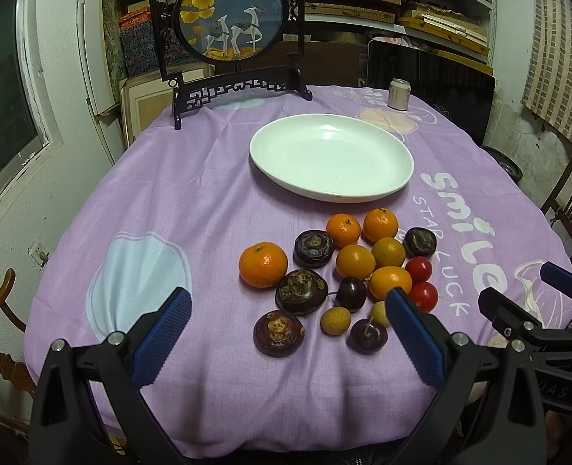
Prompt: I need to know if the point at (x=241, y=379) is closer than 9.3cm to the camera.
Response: no

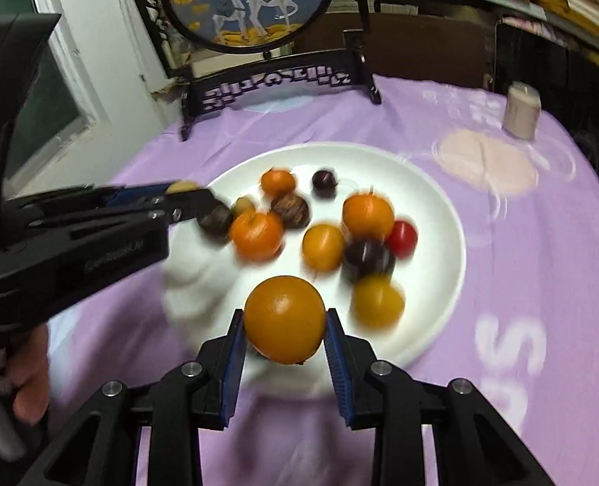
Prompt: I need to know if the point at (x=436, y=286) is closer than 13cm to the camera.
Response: no

